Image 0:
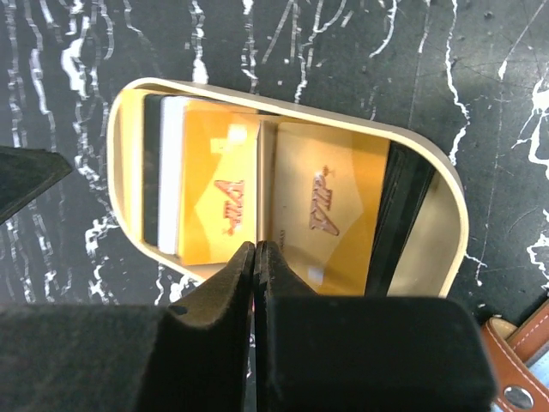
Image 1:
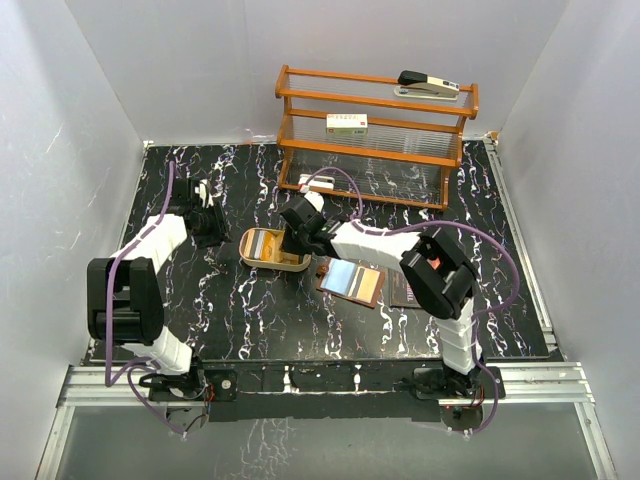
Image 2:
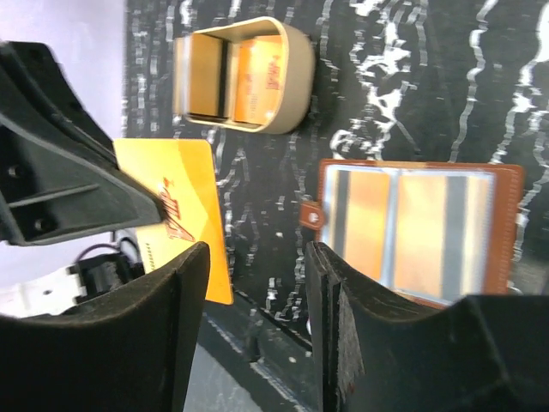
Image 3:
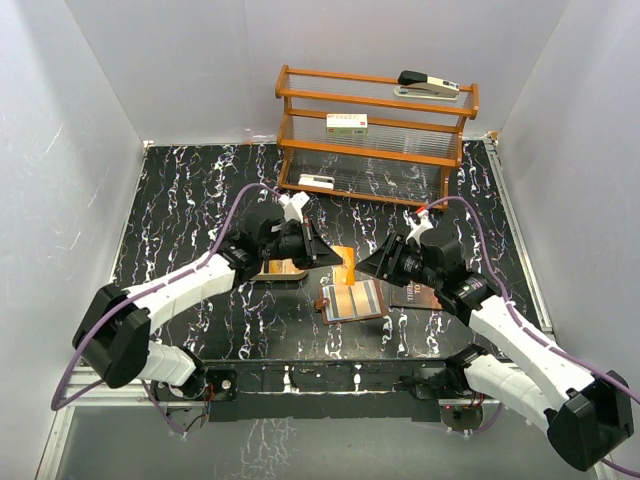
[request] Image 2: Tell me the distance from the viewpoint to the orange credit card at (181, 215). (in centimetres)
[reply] 16.0
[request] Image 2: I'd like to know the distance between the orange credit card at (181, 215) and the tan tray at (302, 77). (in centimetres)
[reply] 19.4
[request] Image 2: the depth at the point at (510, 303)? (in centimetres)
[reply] 3.4
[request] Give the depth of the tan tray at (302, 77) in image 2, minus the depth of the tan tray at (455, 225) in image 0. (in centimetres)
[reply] 15.9
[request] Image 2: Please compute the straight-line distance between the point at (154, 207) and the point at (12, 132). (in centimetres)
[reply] 8.2
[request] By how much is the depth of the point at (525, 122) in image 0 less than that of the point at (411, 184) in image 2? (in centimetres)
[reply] 11.0
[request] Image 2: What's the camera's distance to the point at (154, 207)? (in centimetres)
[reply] 15.8
